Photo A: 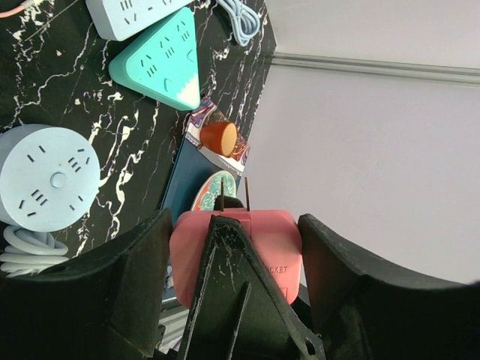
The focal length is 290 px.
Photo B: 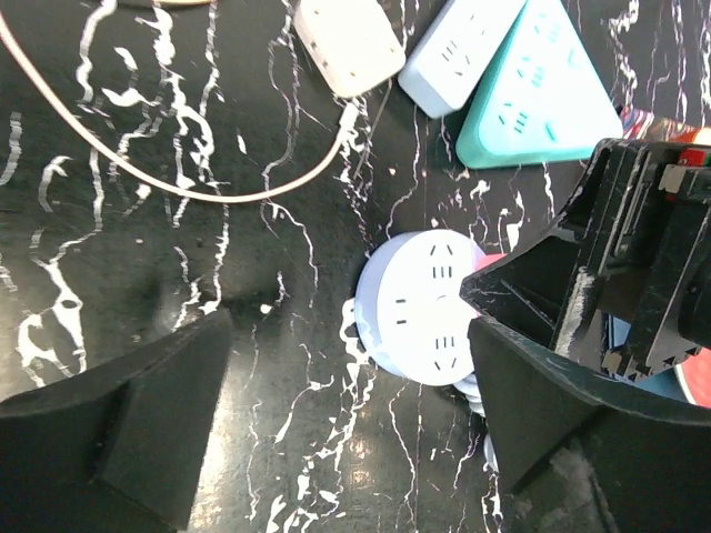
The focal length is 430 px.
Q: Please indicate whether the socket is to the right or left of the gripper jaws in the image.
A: right
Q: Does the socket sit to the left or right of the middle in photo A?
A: left
